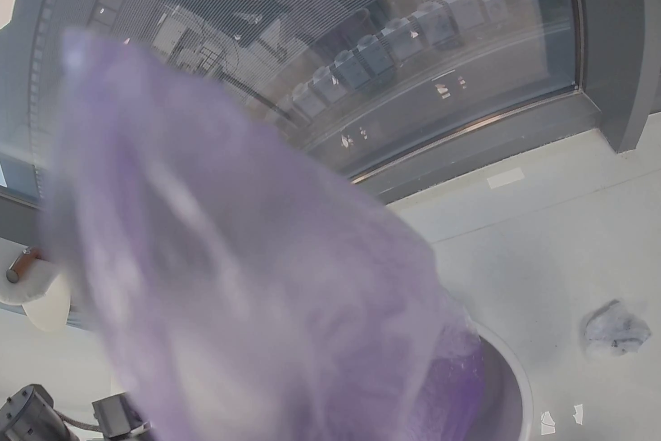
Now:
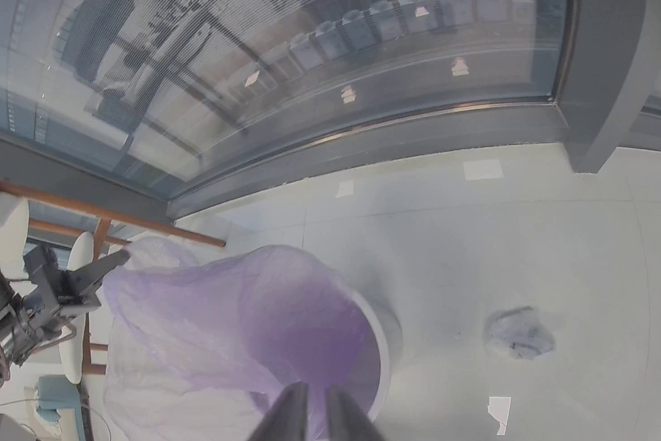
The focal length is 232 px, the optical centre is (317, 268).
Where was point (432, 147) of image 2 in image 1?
[479, 162]
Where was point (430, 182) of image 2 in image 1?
[487, 198]
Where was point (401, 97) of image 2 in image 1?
[437, 120]
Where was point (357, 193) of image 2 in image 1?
[414, 225]
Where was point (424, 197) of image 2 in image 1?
[485, 214]
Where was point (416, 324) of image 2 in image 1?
[511, 347]
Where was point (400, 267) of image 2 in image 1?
[480, 292]
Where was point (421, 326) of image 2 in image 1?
[516, 348]
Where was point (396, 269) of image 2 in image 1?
[477, 294]
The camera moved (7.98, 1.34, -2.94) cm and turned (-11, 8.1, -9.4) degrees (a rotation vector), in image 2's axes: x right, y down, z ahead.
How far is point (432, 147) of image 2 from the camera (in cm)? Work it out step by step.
In image 1: (479, 162)
Lens distortion: too large to triangulate
Estimated depth ≈ 45.2 cm
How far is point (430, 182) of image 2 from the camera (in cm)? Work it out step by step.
In image 1: (487, 198)
Lens distortion: too large to triangulate
Estimated depth ≈ 46.5 cm
